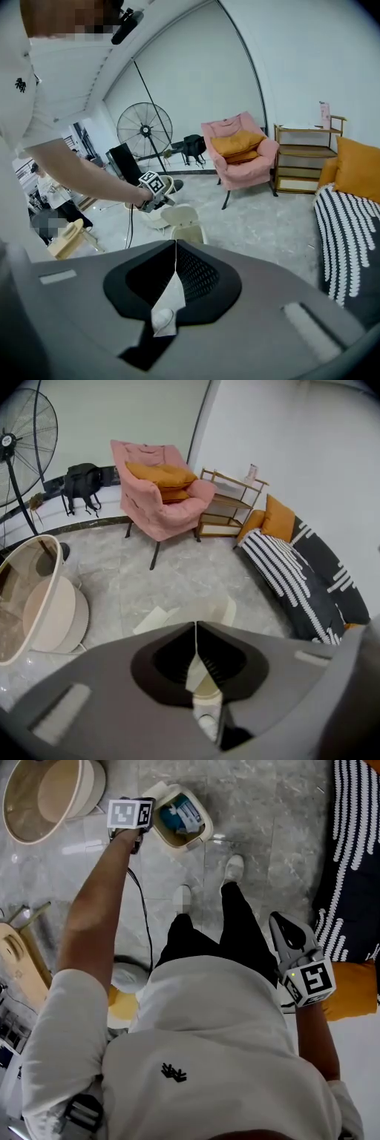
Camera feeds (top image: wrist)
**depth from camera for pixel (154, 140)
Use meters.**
1.540 meters

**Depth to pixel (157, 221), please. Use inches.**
44.1 inches

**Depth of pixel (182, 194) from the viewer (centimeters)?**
172.2 centimeters

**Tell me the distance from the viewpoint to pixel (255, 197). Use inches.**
47.8 inches

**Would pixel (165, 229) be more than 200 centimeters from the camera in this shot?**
no

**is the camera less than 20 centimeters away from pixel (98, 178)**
no

